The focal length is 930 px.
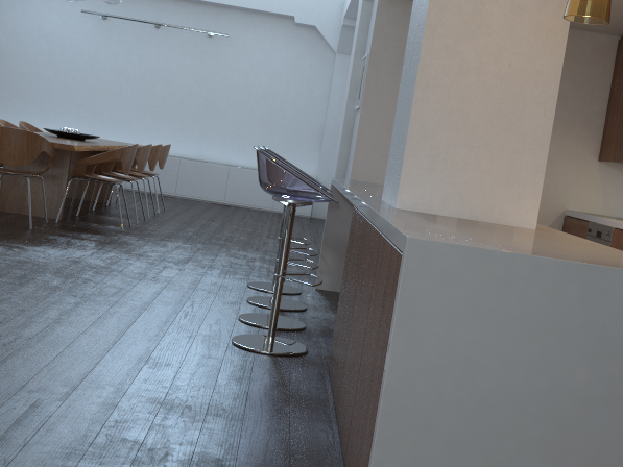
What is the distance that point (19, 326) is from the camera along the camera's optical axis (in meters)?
4.50

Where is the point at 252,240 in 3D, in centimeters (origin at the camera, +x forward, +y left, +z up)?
(977, 62, -7)

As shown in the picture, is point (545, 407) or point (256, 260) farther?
point (256, 260)

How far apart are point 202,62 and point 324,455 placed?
11.7 meters

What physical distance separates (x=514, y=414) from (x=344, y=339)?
4.68ft

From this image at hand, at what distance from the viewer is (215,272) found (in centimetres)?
714

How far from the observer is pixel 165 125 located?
14.4 meters

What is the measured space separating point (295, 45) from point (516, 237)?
11.6 m

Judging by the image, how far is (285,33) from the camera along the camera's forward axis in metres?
14.3

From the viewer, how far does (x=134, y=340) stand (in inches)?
180

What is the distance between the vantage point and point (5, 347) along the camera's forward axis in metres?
4.09

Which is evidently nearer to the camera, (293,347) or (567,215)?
(293,347)

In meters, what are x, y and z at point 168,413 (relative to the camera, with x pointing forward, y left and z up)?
(3.50, 0.53, -0.66)

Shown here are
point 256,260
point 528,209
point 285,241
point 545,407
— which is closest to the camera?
point 545,407

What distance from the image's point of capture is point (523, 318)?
8.16 feet

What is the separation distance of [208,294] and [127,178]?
150 inches

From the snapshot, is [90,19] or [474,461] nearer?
[474,461]

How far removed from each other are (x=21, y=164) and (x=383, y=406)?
6195mm

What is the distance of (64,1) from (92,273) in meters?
9.04

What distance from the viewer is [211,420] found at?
137 inches

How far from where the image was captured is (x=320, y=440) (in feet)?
11.3

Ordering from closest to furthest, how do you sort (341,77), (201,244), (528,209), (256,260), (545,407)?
(545,407) → (528,209) → (256,260) → (201,244) → (341,77)

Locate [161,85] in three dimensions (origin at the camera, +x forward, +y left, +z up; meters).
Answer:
(14.31, 2.30, 2.27)
